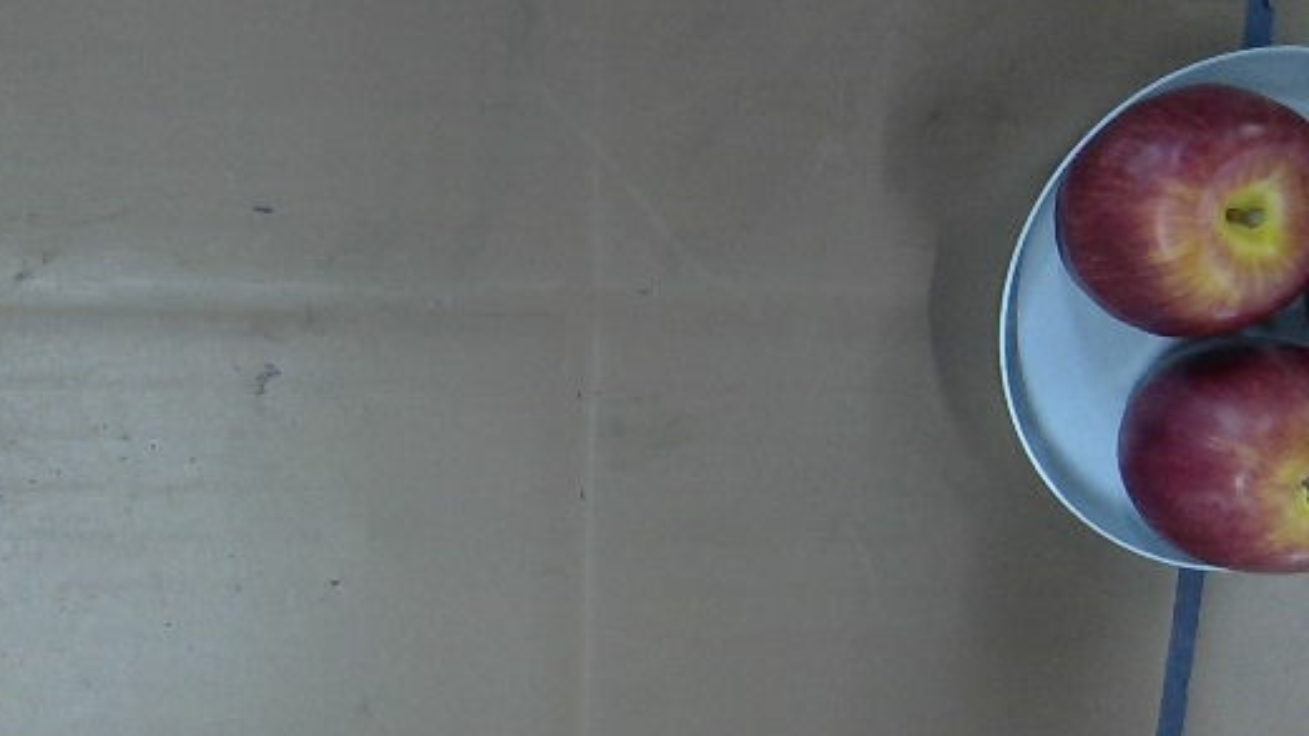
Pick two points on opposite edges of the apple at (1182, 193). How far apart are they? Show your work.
Physical span ≈ 7.6 cm
Edges: (1182, 89), (1182, 335)
Apparent span = 335 − 89 = 246 px
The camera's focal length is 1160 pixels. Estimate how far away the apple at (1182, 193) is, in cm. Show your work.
Depth = focal length × physical span / apparent span = 1160 × 7.6 / 246 = 35.8 cm
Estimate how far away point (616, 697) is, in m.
0.451
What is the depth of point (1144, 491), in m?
0.391
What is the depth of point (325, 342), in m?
0.426
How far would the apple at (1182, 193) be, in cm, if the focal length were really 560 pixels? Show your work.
Depth = focal length × physical span / apparent span = 560 × 7.6 / 246 = 17.3 cm
